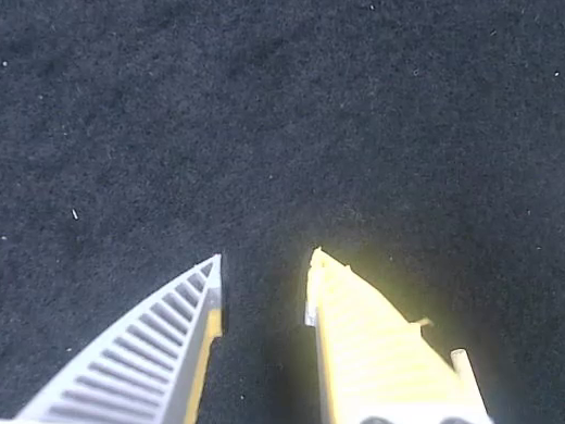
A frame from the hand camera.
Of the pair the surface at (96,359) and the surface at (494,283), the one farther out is the surface at (494,283).
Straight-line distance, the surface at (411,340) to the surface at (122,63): 0.133 m.
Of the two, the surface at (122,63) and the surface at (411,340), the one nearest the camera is the surface at (411,340).
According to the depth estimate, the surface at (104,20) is 0.173 m from the camera.
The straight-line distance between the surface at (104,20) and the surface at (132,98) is 0.030 m.
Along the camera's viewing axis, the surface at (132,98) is 0.171 m out.
